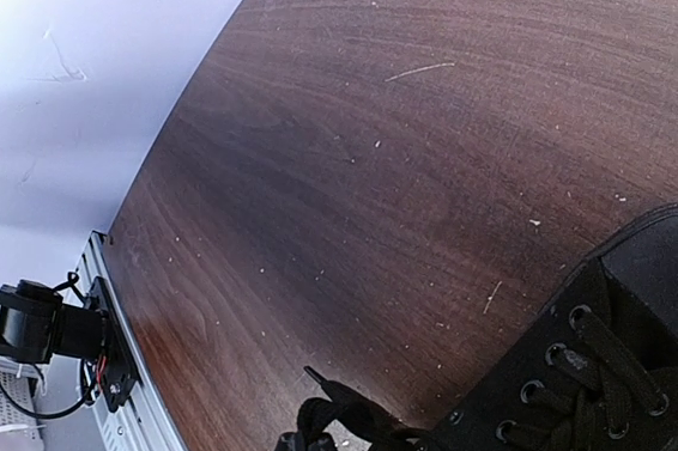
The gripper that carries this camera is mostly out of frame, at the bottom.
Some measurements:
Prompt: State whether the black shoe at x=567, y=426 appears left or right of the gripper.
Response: Right

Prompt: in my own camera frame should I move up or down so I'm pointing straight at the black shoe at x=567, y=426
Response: Down

